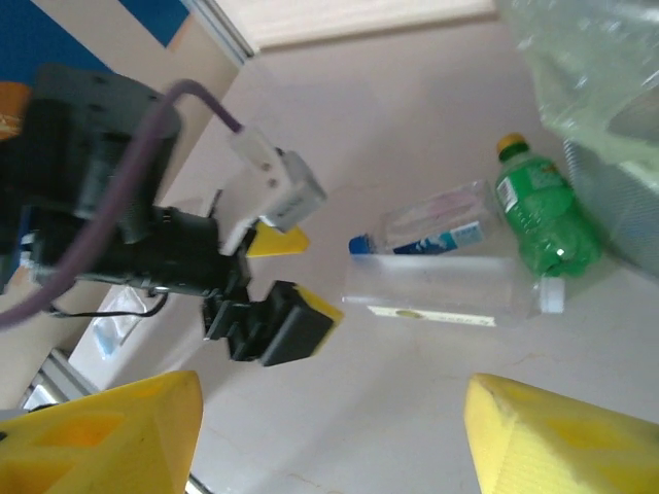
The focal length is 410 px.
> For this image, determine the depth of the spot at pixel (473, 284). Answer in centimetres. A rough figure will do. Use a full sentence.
Measured from the camera, the spot at pixel (473, 284) is 36 centimetres away.
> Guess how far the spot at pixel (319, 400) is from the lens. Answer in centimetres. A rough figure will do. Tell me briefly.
The spot at pixel (319, 400) sits 44 centimetres from the camera.
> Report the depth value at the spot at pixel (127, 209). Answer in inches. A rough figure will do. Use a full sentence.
The camera sees the spot at pixel (127, 209) at a depth of 8 inches.
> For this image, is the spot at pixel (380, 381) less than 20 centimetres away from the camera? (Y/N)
N
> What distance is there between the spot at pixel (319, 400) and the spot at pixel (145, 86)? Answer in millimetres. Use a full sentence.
As the crow flies, the spot at pixel (319, 400) to the spot at pixel (145, 86) is 350 millimetres.
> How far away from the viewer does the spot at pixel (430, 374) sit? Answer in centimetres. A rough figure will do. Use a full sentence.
In camera coordinates, the spot at pixel (430, 374) has a depth of 40 centimetres.
